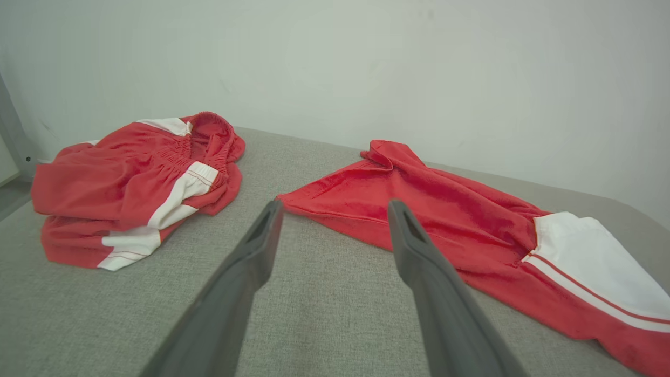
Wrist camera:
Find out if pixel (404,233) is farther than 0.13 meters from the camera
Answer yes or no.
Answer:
No
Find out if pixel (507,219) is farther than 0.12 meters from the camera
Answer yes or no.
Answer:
Yes
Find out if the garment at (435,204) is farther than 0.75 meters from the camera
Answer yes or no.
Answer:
No
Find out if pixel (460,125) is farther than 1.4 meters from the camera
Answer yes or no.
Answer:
No
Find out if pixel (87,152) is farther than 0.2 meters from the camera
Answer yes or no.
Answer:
Yes
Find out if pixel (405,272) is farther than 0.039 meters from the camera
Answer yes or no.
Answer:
Yes
